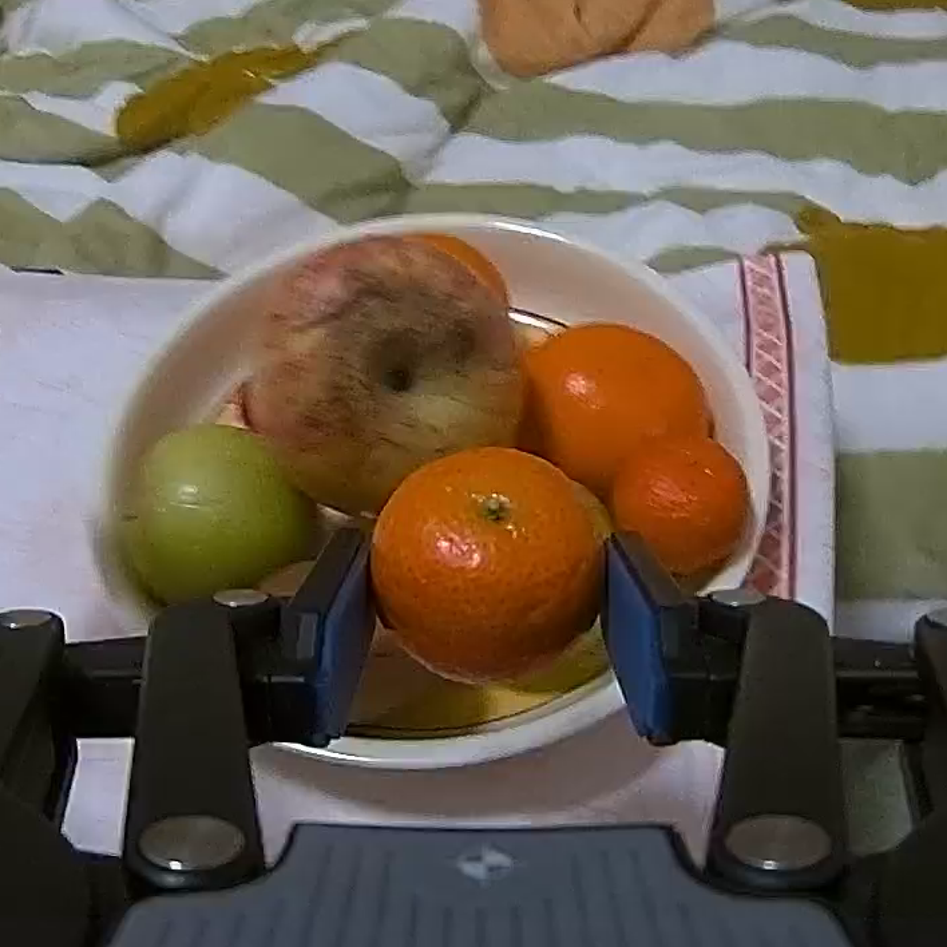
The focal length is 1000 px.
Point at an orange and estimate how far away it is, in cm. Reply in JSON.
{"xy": [487, 563], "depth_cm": 12.6}
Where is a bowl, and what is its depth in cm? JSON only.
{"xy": [720, 349], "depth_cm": 30.5}
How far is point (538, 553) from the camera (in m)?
0.127
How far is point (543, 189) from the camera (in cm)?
72.5
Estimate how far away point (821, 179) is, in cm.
69.8
